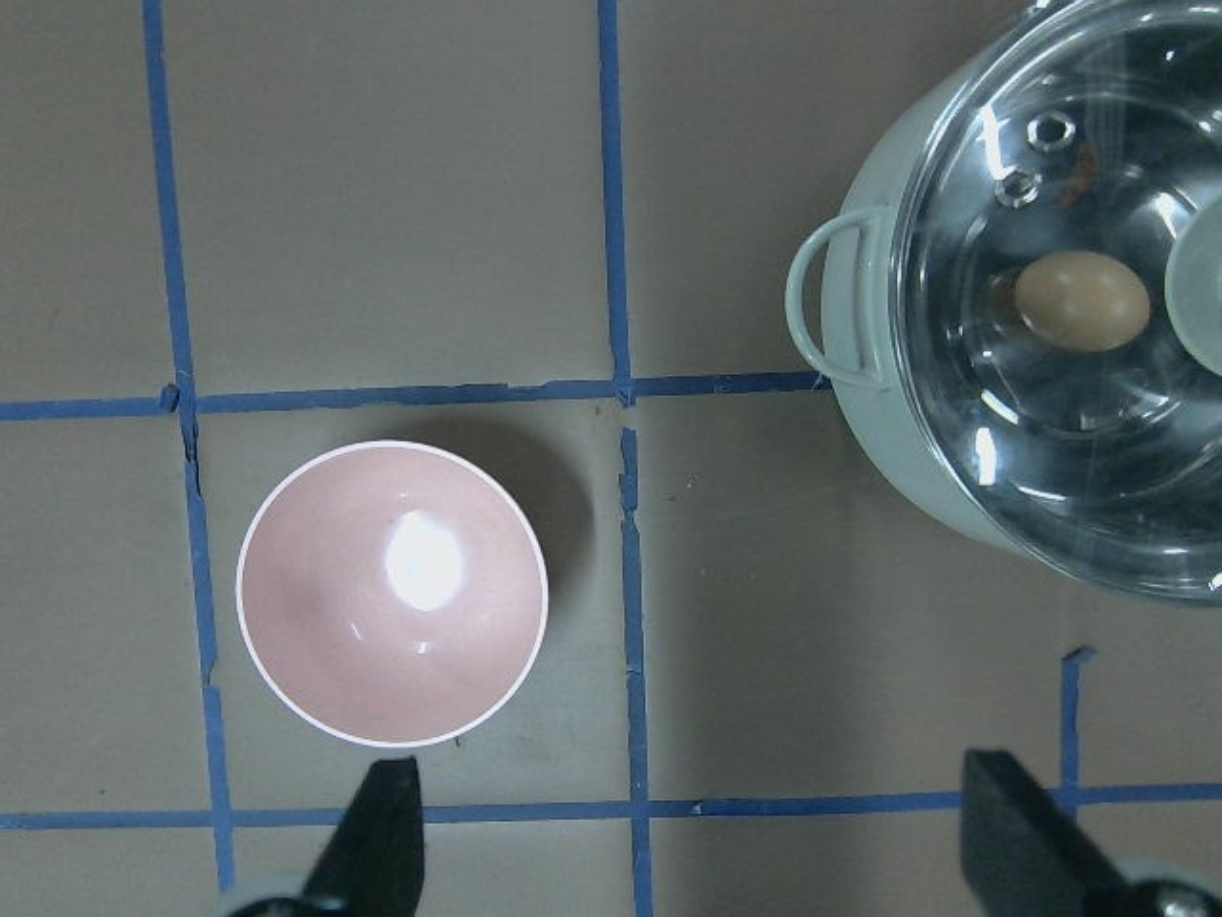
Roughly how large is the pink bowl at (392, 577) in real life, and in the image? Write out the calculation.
Physical span ≈ 14.6 cm
Edge pixels: (237, 594), (547, 594)
Span in the image = 547 − 237 = 310 px
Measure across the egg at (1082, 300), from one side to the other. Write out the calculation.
Physical span ≈ 4.3 cm
Edge pixels: (1082, 251), (1082, 350)
Span in the image = 350 − 251 = 99 px
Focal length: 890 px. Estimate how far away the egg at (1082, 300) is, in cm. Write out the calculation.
Depth = focal length × physical span ÷ span in the image = 890 × 4.3 ÷ 99 = 38.7 cm
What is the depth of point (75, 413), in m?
0.48
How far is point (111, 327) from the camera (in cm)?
47.7
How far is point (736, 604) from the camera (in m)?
0.48
